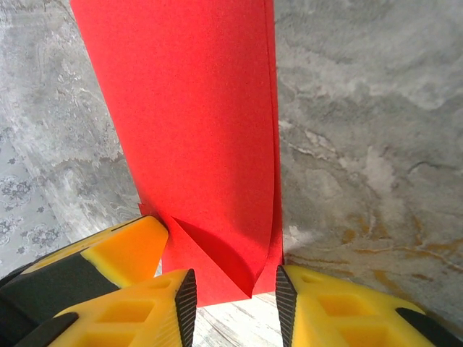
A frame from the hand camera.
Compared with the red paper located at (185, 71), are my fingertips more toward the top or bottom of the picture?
bottom

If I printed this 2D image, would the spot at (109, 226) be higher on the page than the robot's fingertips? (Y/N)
Y

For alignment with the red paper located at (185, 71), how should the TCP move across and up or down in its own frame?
left: 1.5 centimeters / up: 6.4 centimeters

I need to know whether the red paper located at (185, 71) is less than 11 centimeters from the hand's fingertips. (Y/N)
Y

